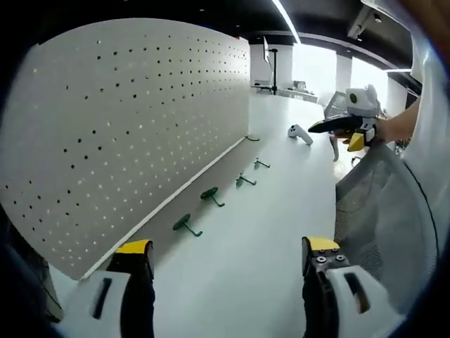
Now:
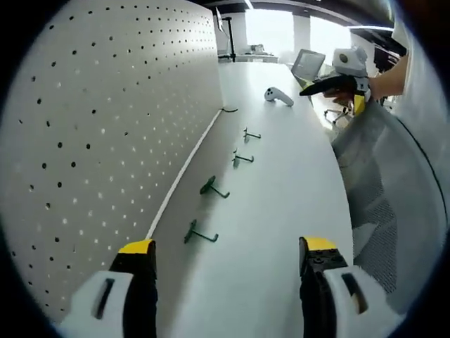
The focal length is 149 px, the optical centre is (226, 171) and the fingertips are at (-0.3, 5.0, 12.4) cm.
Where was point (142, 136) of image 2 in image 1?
[157, 146]
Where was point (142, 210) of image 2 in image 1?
[141, 201]
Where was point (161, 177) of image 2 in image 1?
[166, 182]
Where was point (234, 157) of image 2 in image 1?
[239, 177]
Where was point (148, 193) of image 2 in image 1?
[150, 191]
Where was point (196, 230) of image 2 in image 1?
[187, 223]
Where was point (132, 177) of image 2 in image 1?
[141, 173]
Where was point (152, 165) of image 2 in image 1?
[160, 171]
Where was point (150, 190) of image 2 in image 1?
[153, 189]
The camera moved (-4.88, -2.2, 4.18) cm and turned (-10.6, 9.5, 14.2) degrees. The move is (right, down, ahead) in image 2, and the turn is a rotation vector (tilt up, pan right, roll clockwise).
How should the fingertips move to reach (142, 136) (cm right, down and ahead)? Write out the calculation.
Same point in image 1: (157, 146)
Lens distortion: too large to triangulate
Depth by eye ≈ 18.3 cm
Right of the camera ≈ -12.0 cm
Down from the camera ≈ -5.0 cm
Offset = (right, down, depth) − fingertips = (-12.0, -5.0, 18.3) − (-0.3, 5.0, 12.4) = (-11.7, -10.0, 5.9) cm
Is that point where the fingertips would close? no
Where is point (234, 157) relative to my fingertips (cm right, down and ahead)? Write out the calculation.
Same point in image 1: (239, 177)
Lens distortion: small
With the camera's turn undone = (239, 177) rotated by (10.6, -9.5, -14.2) degrees = (212, 149)
Parallax in x = 212 − 234 = -22 px
Pixels from centre = 212 − 226 = -14 px
Depth = (focal length × move right − pixels from centre × move ahead) / parallax = (149 × (-4.88) − (-14) × 4.18) / (-22) = (-727.12 − (-58.52)) / (-22) = -668.6 / (-22) = 30.4 cm
Right of the camera = (x − centre x) × depth / focal length = (234 − 226) × 30.4 / 149 = 1.6 cm
Down from the camera = (y − centre y) × depth / focal length = (157 − 171) × 30.4 / 149 = -2.9 cm
Offset = (right, down, depth) − fingertips = (1.6, -2.9, 30.4) − (-0.3, 5.0, 12.4) = (1.9, -7.9, 18.0) cm
Is that point where the fingertips would close? no
